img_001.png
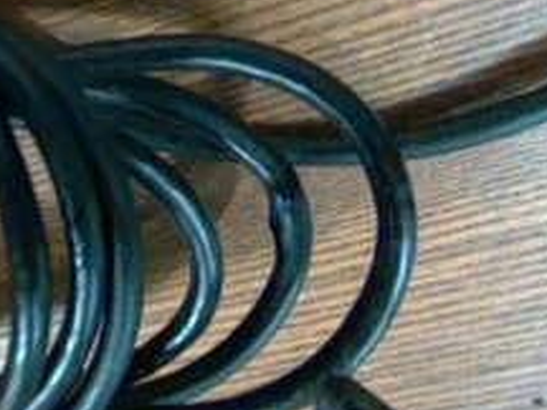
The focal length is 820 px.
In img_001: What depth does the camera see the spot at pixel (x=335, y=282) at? Close to 162 mm.
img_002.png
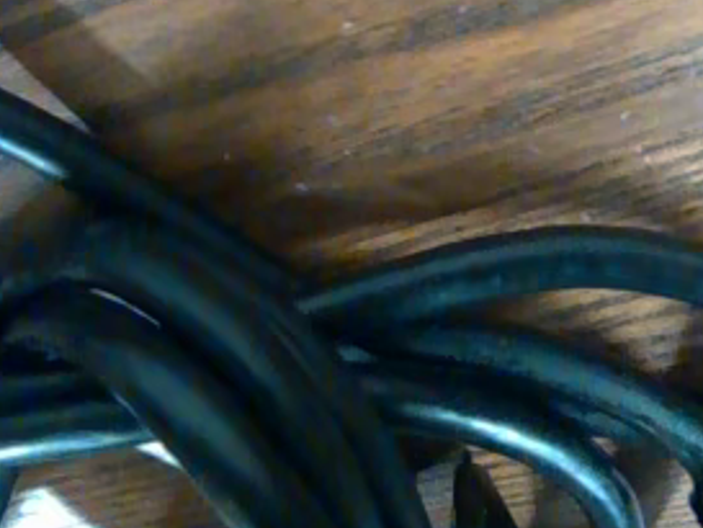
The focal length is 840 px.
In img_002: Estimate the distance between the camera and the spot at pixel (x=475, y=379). Depth: 82 mm.
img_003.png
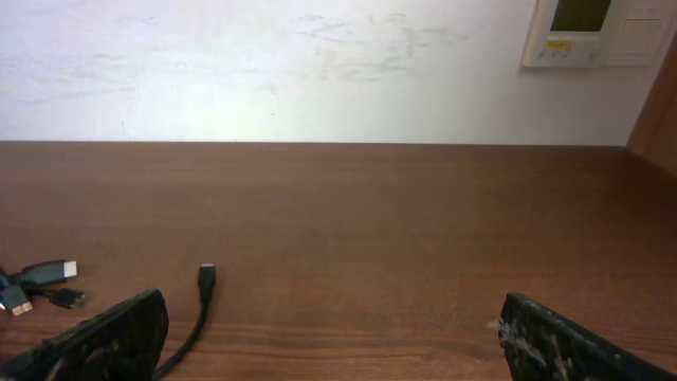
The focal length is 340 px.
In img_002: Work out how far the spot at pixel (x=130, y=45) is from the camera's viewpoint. 83 mm or so.
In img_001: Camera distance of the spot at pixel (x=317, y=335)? Roughly 166 mm from the viewpoint.
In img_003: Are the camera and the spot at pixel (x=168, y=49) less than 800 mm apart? yes
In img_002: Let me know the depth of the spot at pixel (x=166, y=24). 81 mm, roughly.
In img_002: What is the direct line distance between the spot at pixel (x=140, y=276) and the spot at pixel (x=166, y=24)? 25 mm
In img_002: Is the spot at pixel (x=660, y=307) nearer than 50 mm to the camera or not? no
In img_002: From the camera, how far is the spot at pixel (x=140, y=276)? 76 mm.
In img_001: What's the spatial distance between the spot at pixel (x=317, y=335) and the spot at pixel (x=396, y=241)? Just about 41 mm.
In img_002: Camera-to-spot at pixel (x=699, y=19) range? Looks like 72 mm.
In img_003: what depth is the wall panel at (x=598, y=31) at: I'd say 533 mm.
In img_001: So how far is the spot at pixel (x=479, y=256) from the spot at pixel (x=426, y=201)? That's roughly 15 mm.
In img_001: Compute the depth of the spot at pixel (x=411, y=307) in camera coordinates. About 165 mm from the camera.
